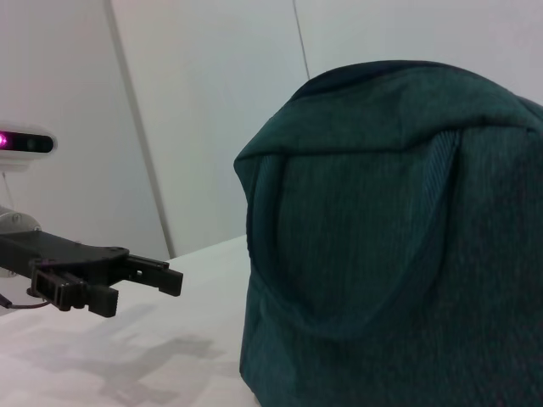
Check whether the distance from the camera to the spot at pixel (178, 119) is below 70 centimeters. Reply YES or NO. NO
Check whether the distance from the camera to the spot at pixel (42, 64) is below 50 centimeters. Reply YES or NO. NO
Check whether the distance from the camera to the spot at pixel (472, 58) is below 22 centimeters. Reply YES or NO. NO
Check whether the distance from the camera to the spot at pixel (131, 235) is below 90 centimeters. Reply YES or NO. NO
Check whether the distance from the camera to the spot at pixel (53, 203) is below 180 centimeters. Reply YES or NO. YES
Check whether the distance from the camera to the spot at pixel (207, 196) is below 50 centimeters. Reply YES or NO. NO
